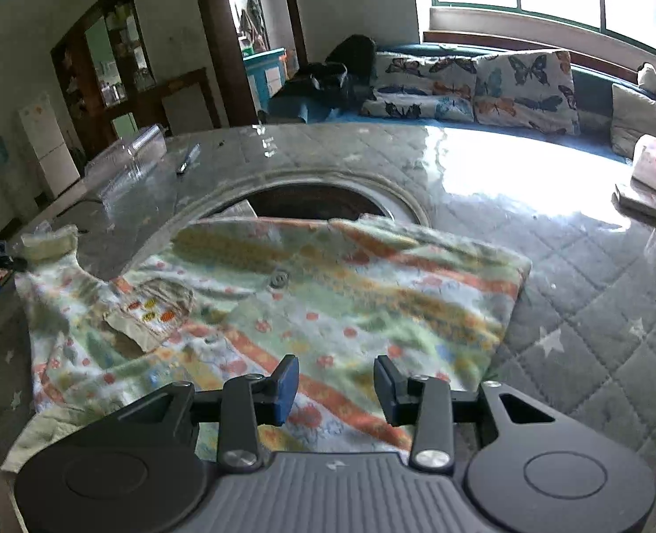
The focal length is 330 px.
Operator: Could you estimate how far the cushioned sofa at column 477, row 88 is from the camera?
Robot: 142.9 cm
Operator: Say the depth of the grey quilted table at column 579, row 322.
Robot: 18.2 cm
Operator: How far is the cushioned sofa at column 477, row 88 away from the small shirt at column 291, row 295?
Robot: 173.6 cm
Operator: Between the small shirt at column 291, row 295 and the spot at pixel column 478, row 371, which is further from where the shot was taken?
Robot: the small shirt at column 291, row 295
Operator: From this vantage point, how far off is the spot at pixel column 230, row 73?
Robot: 235.0 cm
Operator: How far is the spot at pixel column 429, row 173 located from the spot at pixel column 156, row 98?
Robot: 290.8 cm
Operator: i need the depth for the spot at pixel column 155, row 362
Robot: 19.4 cm
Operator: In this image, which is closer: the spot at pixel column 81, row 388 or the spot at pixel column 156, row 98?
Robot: the spot at pixel column 81, row 388
